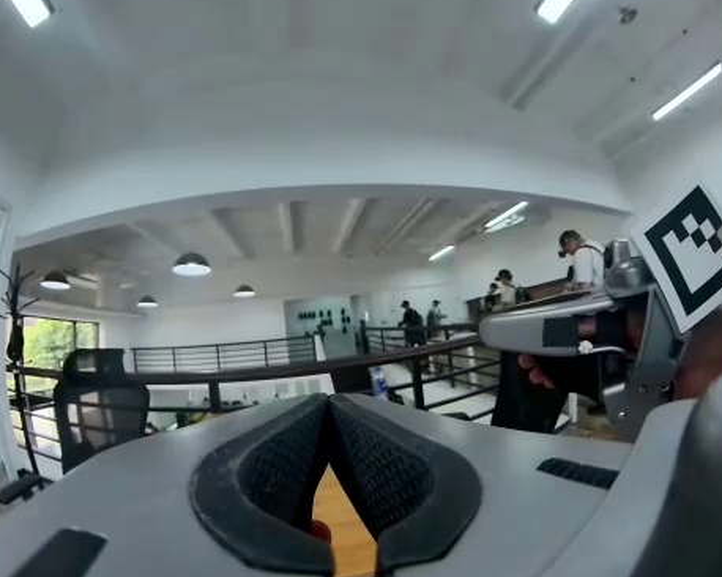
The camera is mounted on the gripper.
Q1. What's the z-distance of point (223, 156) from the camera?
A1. approx. 142.0cm

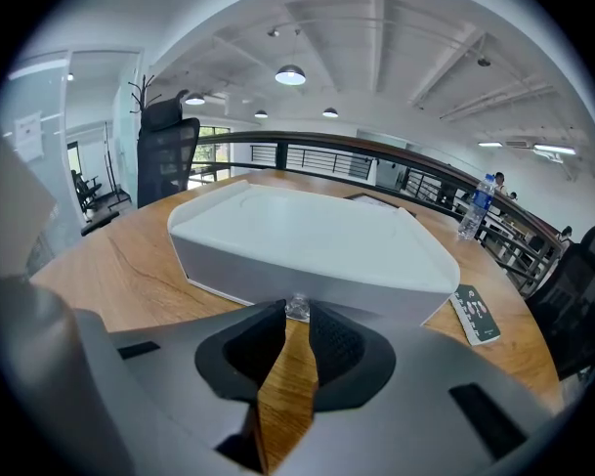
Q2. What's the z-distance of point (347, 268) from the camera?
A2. approx. 9.2cm

